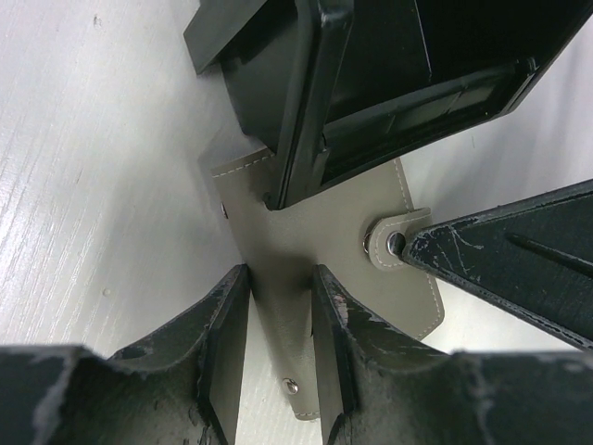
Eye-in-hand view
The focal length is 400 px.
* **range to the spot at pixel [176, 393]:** 0.050m
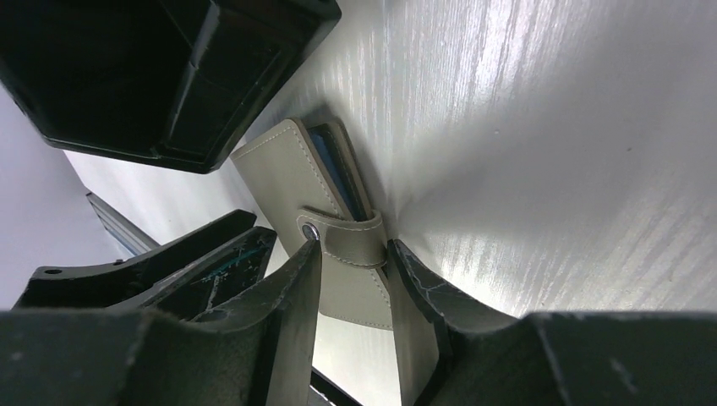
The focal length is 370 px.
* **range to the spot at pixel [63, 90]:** 0.147m
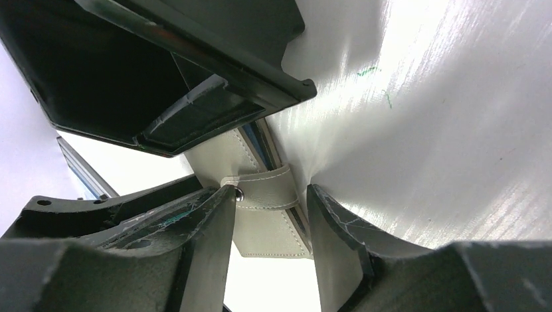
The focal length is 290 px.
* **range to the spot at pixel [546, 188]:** 0.086m
